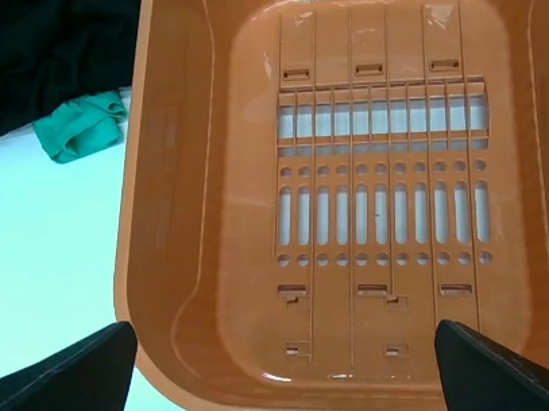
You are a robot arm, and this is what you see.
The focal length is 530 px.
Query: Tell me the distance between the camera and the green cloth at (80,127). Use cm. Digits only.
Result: 48.6
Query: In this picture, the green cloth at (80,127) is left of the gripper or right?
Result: left
